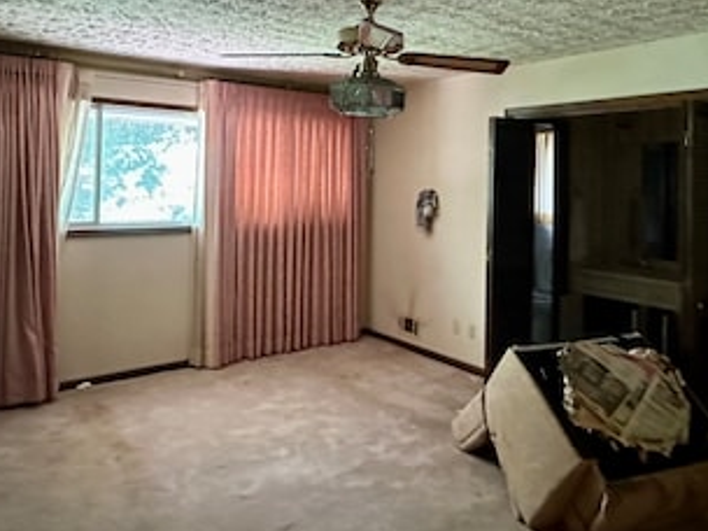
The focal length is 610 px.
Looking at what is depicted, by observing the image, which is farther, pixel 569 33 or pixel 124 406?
pixel 124 406

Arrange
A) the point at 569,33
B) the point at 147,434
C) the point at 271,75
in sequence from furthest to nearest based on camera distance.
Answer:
the point at 271,75 > the point at 147,434 > the point at 569,33

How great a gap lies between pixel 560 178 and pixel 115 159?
323cm

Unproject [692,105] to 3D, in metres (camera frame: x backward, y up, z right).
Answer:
(-2.89, 0.82, 1.73)

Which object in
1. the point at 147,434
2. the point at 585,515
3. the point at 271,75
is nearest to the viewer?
the point at 585,515

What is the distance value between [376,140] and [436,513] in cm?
350

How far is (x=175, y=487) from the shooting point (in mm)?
3220

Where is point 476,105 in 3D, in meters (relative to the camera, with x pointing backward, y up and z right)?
(-4.60, 1.27, 0.97)

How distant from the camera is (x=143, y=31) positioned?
3.48 m

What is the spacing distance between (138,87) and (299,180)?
141 centimetres

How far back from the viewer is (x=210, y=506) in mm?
3045

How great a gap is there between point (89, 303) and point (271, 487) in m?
2.17

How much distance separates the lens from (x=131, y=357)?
4.82 metres

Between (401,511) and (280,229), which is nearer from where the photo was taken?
(401,511)

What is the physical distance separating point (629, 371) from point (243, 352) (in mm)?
3172

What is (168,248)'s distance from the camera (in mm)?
4841

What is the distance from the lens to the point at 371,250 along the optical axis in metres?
5.80

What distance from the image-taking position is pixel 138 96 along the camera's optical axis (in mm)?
4483

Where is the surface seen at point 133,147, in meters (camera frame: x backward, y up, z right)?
(-4.65, 0.91, -1.61)

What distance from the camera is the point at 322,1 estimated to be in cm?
272

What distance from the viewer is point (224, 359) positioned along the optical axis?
5000mm

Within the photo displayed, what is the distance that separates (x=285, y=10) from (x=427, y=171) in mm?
2456
